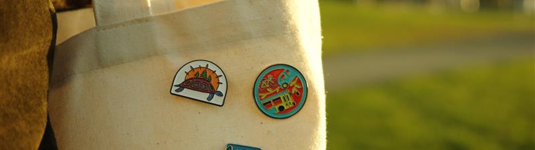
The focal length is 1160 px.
- the teal pin border at column 298, row 104 ↔ the spot at column 264, row 127 distance (m): 0.024
- the teal pin border distance from lens (m): 0.659
- the spot at column 227, row 58 distance from viewpoint (m): 0.652
- the spot at column 285, row 27 / the spot at column 227, row 58 distance (m): 0.039
